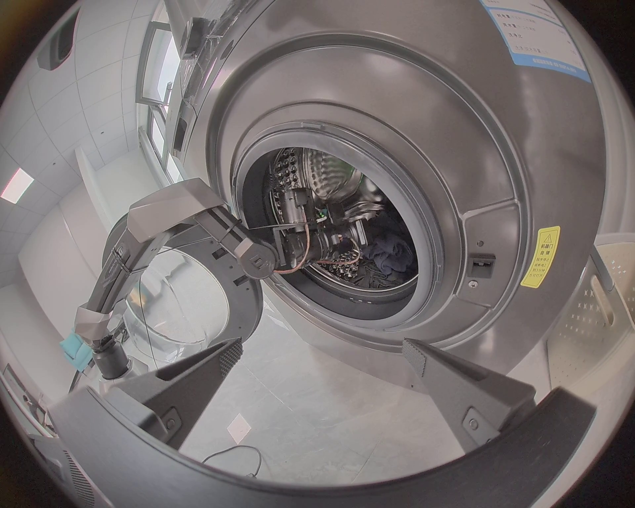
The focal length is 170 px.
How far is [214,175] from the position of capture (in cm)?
25.8

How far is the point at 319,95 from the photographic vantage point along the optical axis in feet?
0.331

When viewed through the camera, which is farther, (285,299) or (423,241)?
(285,299)

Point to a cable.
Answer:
[231,448]

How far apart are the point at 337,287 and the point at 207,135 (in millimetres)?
367

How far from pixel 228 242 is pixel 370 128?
0.642 ft

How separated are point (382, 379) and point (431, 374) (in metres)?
0.489

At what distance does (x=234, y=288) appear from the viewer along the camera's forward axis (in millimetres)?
356

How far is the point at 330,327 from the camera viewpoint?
370mm

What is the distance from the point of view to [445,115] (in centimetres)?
6.7

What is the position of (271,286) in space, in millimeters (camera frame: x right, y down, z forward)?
(-117, 82, 419)

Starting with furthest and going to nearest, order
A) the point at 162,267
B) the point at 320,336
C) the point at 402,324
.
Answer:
1. the point at 320,336
2. the point at 162,267
3. the point at 402,324

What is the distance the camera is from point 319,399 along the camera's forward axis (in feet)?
1.444

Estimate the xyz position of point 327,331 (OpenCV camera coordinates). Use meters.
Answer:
(0.022, 0.186, 0.388)

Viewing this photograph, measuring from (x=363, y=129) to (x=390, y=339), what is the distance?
0.292 meters

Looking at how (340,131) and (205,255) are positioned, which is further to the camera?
(205,255)

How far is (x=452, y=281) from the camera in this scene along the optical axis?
13.1 centimetres

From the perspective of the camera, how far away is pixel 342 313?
0.317m
